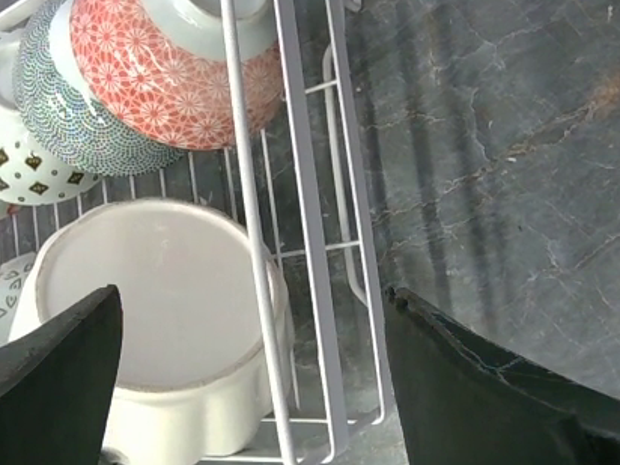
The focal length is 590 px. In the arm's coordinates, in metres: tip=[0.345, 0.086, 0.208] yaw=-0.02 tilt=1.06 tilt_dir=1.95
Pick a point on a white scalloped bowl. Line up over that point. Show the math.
White scalloped bowl: at (193, 398)
Spot straight below the gripper: (464, 285)
Offset right in the image ≈ -0.073 m
Offset up in the image ≈ -0.044 m
Image right, in the arm's axes = (cos(yaw), sin(yaw)) = (cos(-0.02), sin(-0.02)) = (1.000, -0.020)
Image up, in the arm's axes = (-sin(yaw), cos(yaw)) = (0.020, 1.000)
Move = offset right × image right + offset up × image up = -0.073 × (1.000, -0.020) + (-0.044) × (0.020, 1.000) = (-0.074, -0.043) m
Target = tip + move = (0.345, 0.086) + (-0.074, -0.043) = (0.271, 0.043) m
Length of the move = √((-0.074)² + (-0.043)²) = 0.086 m
Lined up already (within 0.02 m)? 0.086 ≥ 0.02, so no
